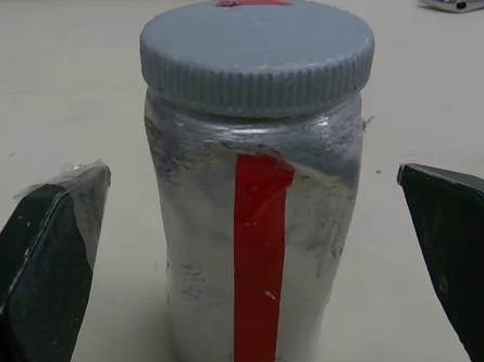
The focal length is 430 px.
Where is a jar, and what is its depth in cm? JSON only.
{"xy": [253, 245], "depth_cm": 8.9}
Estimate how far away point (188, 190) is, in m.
0.09
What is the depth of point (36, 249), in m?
0.06
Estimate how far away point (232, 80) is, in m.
0.07
